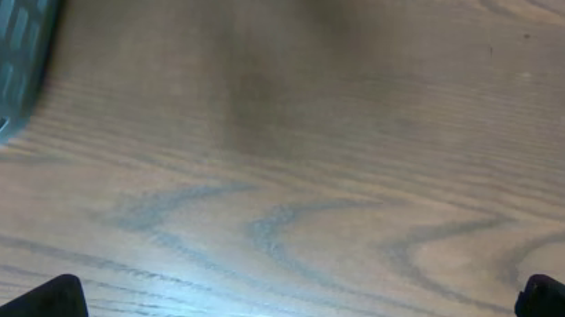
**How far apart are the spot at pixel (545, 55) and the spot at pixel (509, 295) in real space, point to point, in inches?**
approx 8.3 in

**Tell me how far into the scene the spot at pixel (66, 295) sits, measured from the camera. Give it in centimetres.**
Its depth is about 9.4 cm.

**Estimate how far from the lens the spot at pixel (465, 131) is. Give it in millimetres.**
The camera is 374 mm from the spot at pixel (465, 131).

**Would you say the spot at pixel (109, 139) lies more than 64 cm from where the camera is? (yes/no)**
no

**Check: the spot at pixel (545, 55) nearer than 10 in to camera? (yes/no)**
no

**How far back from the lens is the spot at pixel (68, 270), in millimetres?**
Maybe 342 mm.

